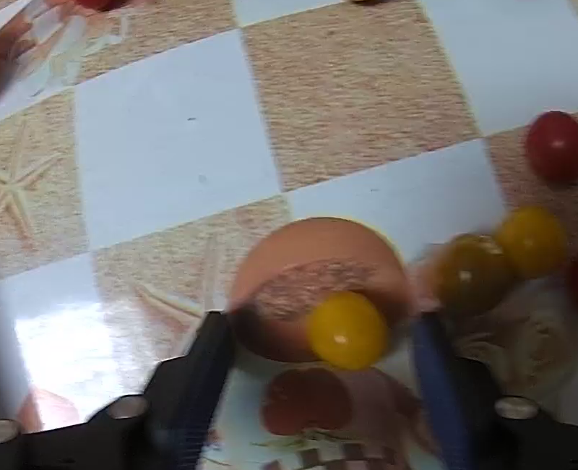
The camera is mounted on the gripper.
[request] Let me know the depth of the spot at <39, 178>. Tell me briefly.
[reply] 143 millimeters.
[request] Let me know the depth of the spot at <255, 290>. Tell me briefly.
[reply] 131 millimeters.
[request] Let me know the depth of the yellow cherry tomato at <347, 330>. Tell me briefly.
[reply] 111 millimeters.
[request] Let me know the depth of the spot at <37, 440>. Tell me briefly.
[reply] 71 millimeters.
